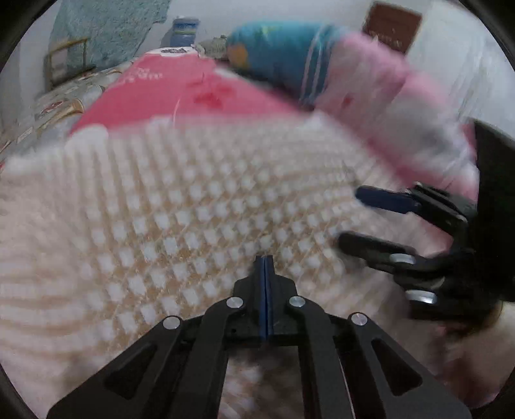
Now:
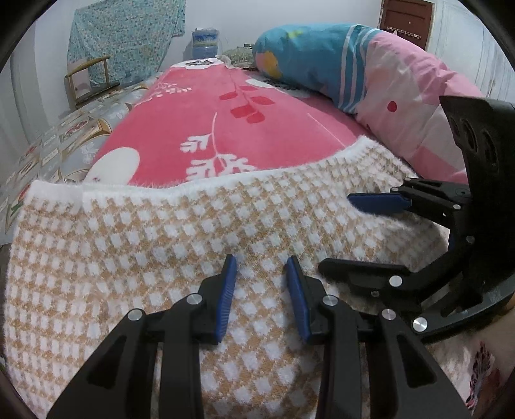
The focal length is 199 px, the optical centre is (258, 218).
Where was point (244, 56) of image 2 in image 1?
[218, 47]
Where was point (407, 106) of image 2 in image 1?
[363, 100]
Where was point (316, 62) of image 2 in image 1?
[283, 57]
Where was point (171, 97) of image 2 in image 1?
[142, 82]
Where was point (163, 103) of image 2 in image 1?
[135, 87]
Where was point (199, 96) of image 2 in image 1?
[168, 82]
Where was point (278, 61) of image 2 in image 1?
[248, 54]
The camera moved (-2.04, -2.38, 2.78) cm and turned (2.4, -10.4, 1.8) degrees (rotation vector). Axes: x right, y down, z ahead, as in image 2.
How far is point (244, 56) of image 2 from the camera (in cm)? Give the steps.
Match in image 1: (218, 47)
Lens distortion: too large to triangulate
Estimated depth ≈ 61.4 cm
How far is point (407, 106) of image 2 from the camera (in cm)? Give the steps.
Match in image 1: (363, 100)
Lens distortion: too large to triangulate
Estimated depth ≈ 23.4 cm
